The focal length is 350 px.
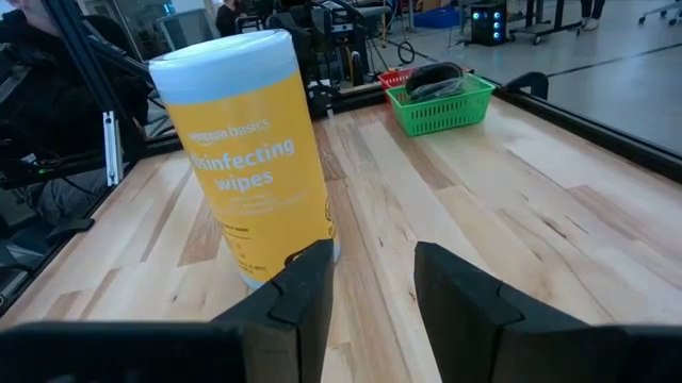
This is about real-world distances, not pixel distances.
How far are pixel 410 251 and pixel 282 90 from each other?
19.6cm

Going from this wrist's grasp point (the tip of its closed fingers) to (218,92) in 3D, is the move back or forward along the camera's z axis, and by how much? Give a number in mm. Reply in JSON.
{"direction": "forward", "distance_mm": 114}

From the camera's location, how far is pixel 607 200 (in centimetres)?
34.9

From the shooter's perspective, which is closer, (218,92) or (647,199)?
(218,92)

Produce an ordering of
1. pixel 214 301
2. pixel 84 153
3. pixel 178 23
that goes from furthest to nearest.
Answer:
pixel 178 23
pixel 84 153
pixel 214 301

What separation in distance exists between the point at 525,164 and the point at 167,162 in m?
0.629

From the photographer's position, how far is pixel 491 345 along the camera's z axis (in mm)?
61

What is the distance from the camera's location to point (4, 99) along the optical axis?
709mm

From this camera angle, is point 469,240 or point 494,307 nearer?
point 494,307

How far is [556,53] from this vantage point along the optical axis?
3869 mm

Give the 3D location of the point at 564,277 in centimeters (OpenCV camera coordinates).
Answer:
(18.2, 6.9, 28.1)

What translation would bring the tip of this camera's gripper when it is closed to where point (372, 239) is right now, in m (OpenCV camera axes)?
(0.021, 0.031, 0.258)

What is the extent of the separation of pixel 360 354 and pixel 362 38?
50.4 cm

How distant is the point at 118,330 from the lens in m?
0.035

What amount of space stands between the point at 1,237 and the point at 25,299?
954mm

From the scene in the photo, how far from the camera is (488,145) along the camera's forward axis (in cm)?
49.8

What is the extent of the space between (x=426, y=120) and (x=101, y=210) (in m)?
0.543

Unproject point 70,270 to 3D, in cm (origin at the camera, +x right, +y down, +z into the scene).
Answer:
(-33.5, 9.6, 42.1)

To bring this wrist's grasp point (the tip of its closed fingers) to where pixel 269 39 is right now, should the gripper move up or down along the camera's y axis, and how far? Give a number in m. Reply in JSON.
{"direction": "up", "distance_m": 0.122}

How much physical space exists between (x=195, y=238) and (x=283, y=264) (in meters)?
0.182

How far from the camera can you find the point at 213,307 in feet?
1.064

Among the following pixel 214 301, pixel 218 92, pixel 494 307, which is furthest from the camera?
pixel 214 301

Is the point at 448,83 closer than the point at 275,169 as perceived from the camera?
No

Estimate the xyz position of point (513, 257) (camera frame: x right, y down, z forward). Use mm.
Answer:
(153, 58, 308)

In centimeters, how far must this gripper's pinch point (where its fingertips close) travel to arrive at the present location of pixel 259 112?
16.2

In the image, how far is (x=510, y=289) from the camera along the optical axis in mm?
72

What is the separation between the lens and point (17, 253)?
1.081 metres
